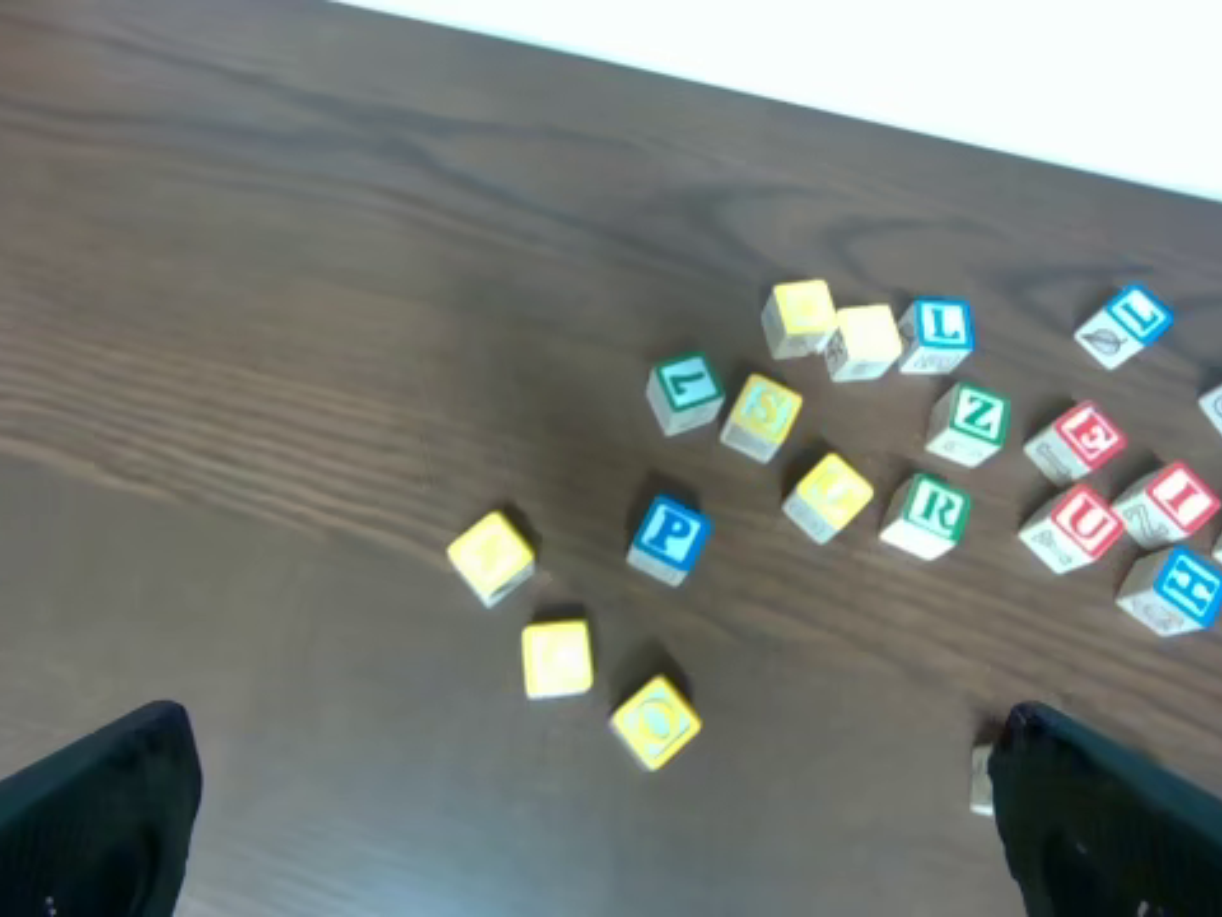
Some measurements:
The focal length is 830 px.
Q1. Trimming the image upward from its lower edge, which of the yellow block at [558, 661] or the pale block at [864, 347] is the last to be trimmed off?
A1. the pale block

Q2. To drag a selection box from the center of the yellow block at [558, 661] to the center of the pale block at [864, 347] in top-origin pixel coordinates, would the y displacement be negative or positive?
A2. negative

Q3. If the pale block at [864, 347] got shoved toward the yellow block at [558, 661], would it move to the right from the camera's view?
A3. no

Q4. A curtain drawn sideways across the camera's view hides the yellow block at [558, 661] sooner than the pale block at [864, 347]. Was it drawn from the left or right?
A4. left

